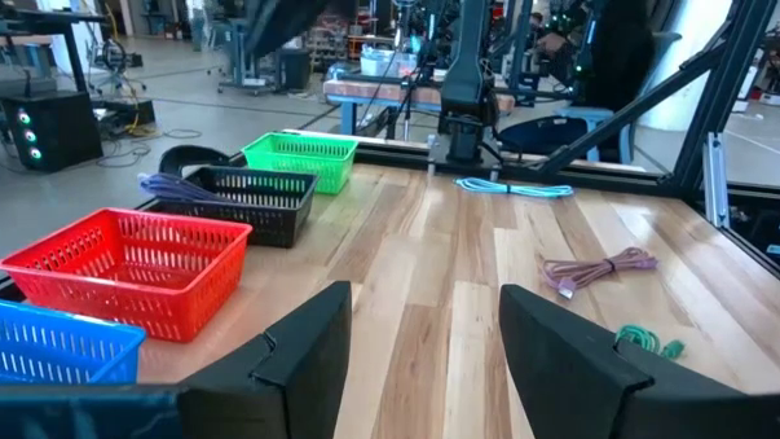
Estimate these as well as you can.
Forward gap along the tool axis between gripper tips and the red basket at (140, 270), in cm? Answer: 26.8 cm more.
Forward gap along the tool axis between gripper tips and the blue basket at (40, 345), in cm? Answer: 12.8 cm more.
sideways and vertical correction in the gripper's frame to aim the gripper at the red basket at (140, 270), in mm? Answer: Shift 253 mm to the left and 111 mm down.
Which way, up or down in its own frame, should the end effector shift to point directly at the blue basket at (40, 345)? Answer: It's down.
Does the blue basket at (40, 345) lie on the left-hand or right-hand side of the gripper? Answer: Left, I think.
